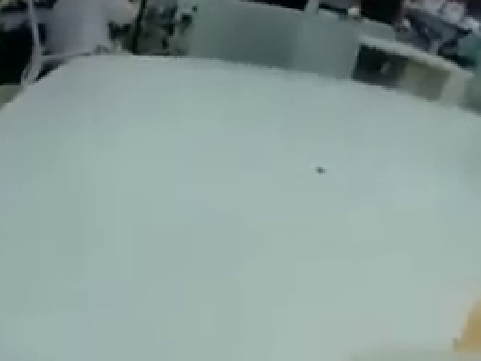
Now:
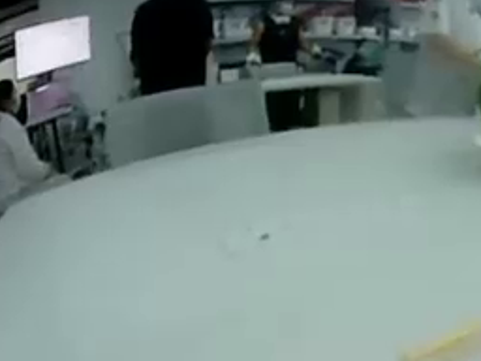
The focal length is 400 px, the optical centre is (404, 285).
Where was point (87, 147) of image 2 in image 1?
[165, 36]
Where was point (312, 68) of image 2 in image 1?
[407, 39]
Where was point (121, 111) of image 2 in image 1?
[217, 9]
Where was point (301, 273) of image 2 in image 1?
[343, 218]
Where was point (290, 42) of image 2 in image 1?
[391, 7]
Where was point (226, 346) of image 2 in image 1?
[243, 261]
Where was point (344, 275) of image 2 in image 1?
[386, 236]
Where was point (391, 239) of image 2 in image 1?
[442, 220]
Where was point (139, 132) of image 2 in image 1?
[229, 33]
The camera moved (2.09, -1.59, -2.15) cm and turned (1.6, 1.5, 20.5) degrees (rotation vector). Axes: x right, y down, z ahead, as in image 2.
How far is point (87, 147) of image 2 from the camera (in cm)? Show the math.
Same point in image 1: (165, 36)
Lens distortion: too large to triangulate
Depth by eye ≈ 238.0 cm
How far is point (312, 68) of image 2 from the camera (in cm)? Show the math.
Same point in image 1: (407, 39)
Lens distortion: too large to triangulate
Depth by eye ≈ 370.9 cm
